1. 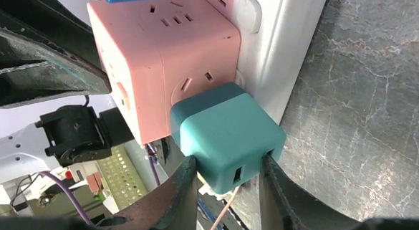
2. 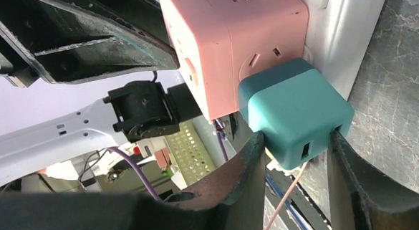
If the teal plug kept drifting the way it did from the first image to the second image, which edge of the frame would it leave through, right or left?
Right.
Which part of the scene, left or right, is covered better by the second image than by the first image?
Left.
